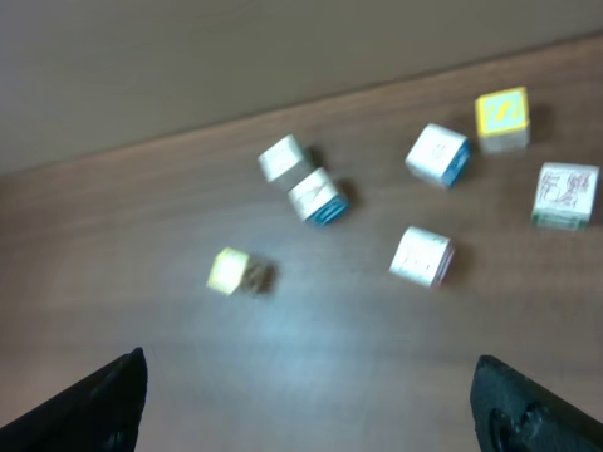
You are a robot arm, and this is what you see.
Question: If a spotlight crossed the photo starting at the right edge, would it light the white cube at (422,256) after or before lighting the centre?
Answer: before

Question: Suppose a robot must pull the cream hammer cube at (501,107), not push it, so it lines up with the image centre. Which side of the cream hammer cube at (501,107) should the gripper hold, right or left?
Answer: left

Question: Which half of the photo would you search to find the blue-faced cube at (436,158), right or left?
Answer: right

